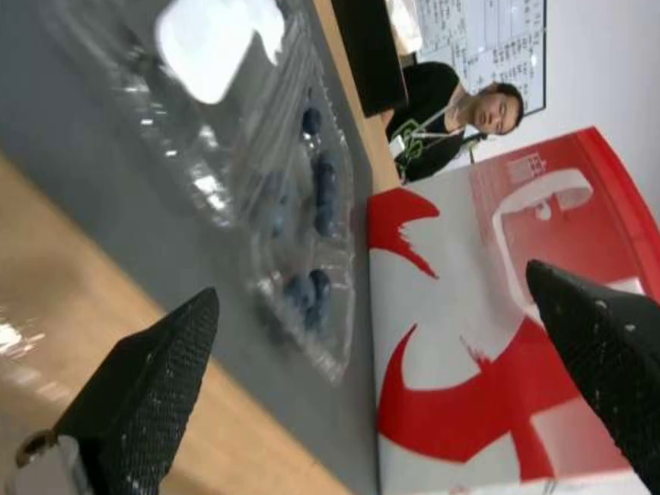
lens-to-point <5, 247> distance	10.4 centimeters
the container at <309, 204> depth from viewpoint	32.5 centimeters
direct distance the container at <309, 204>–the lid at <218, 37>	15.1 centimeters
